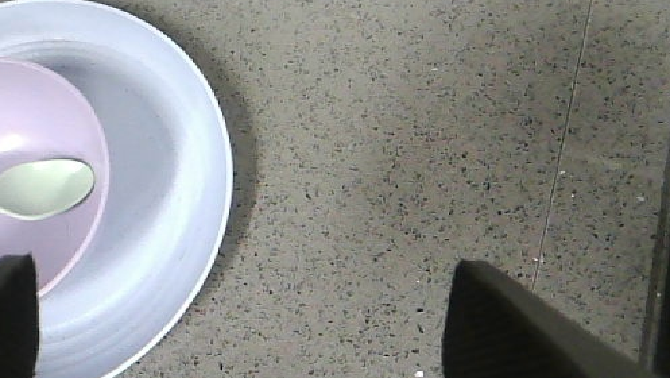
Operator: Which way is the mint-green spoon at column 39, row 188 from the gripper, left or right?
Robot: Left
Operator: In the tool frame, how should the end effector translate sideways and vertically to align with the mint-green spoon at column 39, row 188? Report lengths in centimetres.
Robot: 11.2 centimetres to the left, then 8.5 centimetres down
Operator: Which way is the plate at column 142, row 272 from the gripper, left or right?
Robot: Left
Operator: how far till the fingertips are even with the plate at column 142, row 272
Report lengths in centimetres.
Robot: 20.0 centimetres
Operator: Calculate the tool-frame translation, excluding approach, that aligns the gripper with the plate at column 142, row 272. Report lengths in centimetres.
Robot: 5.4 centimetres to the left, then 12.0 centimetres down
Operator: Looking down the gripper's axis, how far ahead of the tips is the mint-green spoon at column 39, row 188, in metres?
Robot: 0.229 metres
